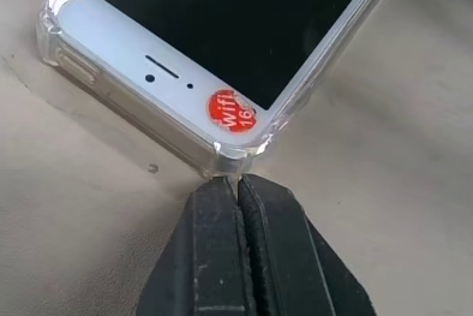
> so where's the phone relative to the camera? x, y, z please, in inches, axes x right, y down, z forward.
(0.1, -1.3, 4.5)
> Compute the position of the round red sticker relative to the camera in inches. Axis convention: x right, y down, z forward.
(0.3, -0.5, 4.1)
